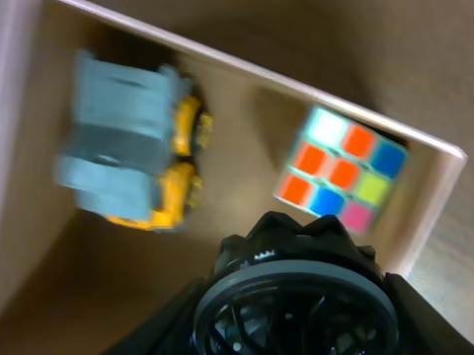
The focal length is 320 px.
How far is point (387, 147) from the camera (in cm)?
17.4
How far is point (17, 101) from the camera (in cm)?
13.1
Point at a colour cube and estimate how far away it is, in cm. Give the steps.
Position in the image: (345, 163)
Opposite edges: (293, 150), (389, 192)
Size in the image = √((389 - 293)² + (192 - 150)²) = 105 px
Physical size ≈ 5.8 cm
Depth = focal length · physical size / size in the image = 320 · 5.8 / 105 = 17.7 cm
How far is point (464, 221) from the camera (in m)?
0.248
